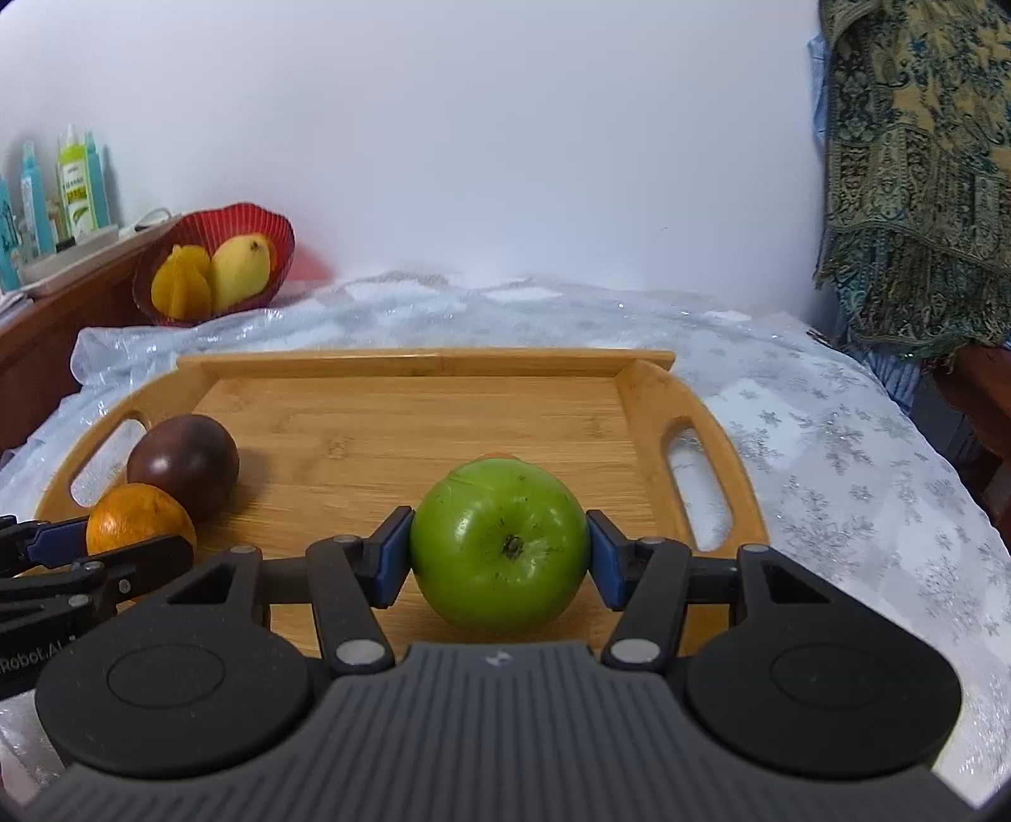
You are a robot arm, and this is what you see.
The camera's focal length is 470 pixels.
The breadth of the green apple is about 4.7cm.
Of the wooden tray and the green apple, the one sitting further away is the wooden tray.
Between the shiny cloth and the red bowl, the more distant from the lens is the red bowl.
